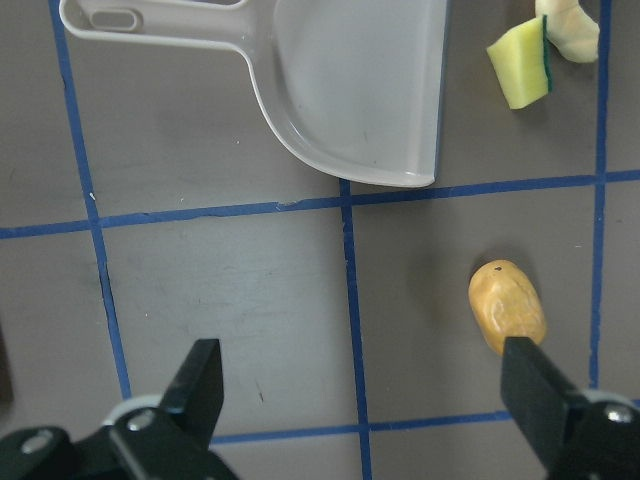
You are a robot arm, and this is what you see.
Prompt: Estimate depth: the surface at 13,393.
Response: It's about 481mm away.

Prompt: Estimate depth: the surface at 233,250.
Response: It's about 451mm away.

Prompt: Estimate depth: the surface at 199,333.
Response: It's about 468mm away.

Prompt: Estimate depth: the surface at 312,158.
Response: It's about 398mm away.

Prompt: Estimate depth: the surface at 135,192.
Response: It's about 439mm away.

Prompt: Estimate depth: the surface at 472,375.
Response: It's about 479mm away.

